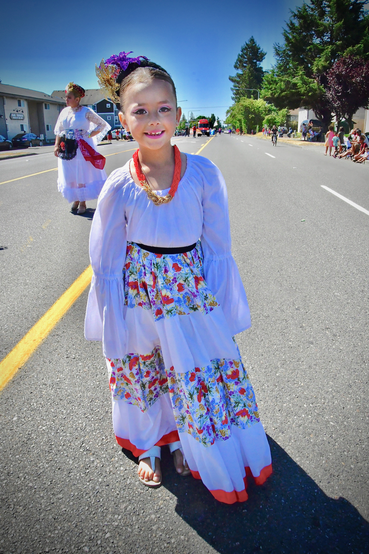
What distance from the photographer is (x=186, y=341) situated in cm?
169

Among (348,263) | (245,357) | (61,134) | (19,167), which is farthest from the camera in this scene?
(19,167)

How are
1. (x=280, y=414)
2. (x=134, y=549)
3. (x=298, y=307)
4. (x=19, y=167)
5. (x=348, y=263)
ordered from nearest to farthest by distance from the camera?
(x=134, y=549), (x=280, y=414), (x=298, y=307), (x=348, y=263), (x=19, y=167)

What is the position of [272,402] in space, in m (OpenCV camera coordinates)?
(0.52, 0.74, 2.32)

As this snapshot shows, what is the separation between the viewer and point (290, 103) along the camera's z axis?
44.4 metres

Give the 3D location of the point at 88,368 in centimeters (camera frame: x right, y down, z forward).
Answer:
(-65, 62, 267)

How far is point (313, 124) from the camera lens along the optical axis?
4559cm

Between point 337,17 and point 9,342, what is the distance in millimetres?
48228

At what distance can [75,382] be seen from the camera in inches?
99.7

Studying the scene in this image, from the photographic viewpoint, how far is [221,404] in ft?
5.63

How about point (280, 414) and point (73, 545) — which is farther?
point (280, 414)

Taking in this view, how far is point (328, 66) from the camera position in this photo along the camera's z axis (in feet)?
130

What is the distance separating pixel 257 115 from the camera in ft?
246

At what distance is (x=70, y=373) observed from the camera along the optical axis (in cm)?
262

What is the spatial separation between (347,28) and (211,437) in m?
48.4

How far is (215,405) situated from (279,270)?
280 cm

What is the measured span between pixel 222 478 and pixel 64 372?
1.37 m

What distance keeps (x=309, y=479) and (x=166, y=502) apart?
681 mm

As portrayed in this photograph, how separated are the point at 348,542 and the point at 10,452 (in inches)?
64.3

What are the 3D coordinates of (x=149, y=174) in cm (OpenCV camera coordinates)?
(-16, -46, 175)

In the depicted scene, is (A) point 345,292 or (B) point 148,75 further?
(A) point 345,292

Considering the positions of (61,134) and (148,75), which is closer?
(148,75)

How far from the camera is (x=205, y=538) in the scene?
162cm
